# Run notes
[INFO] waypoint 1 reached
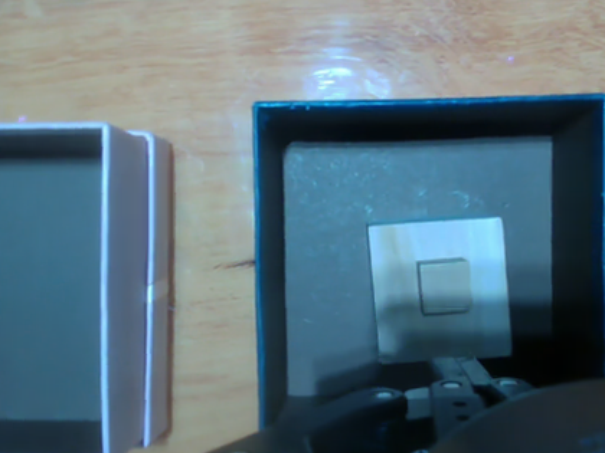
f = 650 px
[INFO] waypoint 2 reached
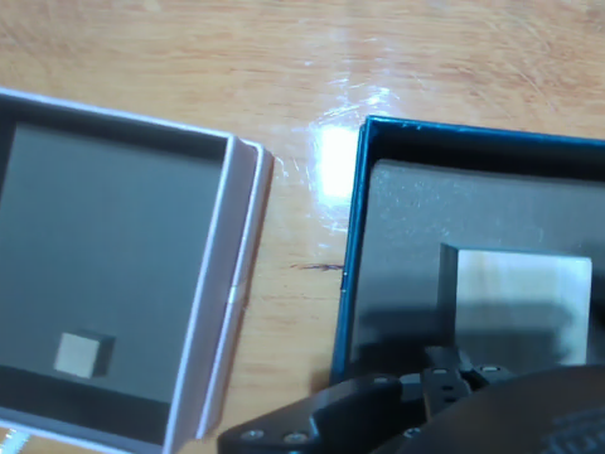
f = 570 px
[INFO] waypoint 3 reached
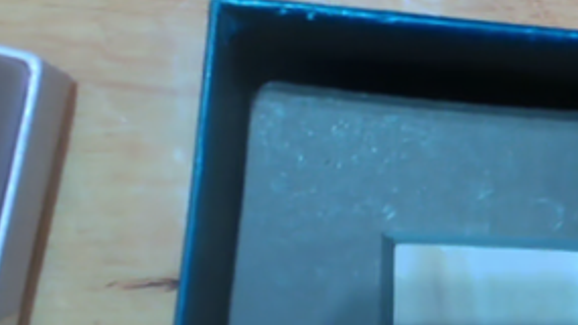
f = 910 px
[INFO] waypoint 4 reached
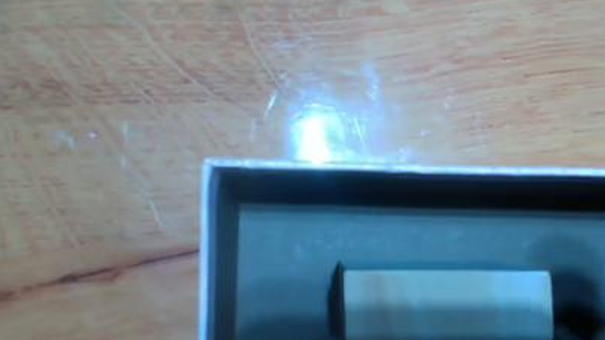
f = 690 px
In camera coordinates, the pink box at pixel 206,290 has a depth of 185 mm.
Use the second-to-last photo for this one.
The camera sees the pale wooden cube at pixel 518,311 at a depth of 208 mm.
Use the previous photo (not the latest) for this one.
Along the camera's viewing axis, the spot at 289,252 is 275 mm out.
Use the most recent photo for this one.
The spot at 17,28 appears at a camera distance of 273 mm.
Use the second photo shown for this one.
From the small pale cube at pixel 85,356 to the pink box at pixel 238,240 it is 100 mm.
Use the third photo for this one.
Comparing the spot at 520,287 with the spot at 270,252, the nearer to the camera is the spot at 520,287.
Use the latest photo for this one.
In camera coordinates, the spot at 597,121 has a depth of 269 mm.
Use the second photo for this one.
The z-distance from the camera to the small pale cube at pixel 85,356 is 304 mm.
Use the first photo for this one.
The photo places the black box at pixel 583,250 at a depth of 289 mm.
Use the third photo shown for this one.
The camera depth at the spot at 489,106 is 273 mm.
